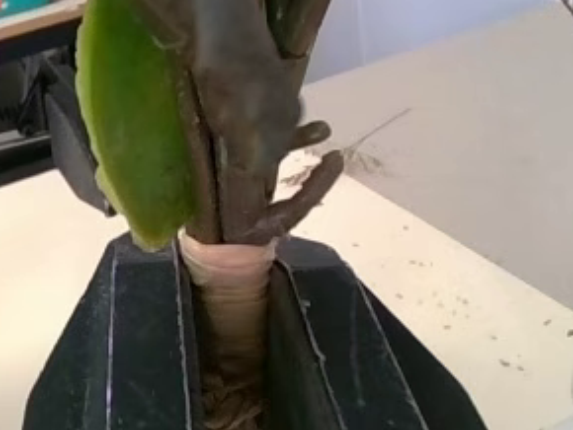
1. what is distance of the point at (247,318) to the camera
8.3 centimeters
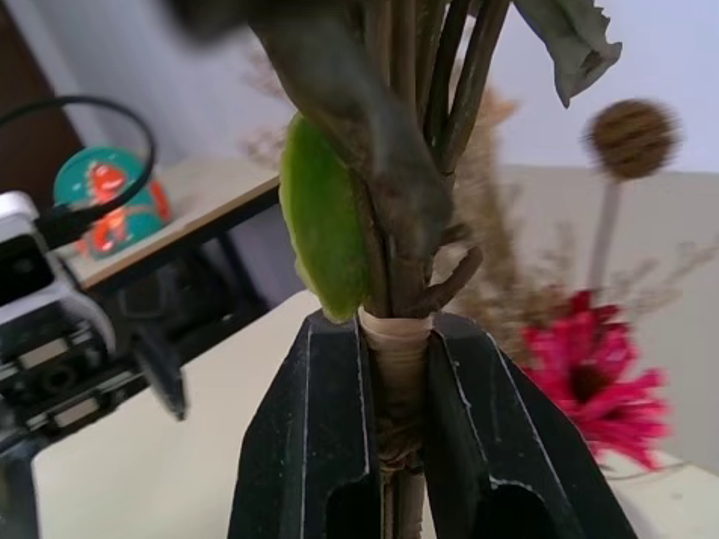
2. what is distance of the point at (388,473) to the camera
8.4 centimeters
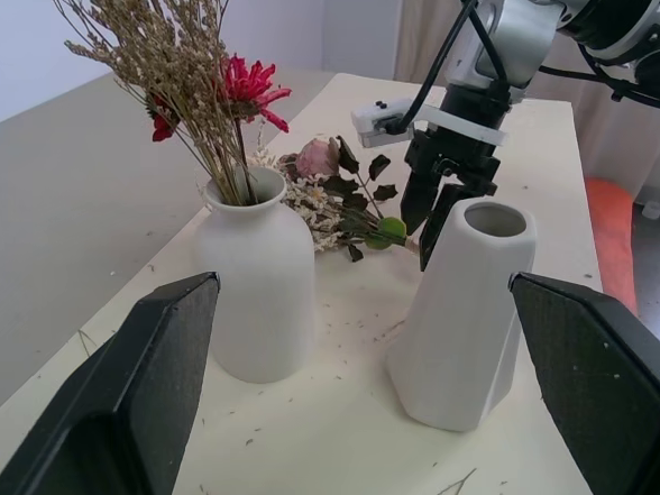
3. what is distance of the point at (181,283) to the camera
8.9 centimeters
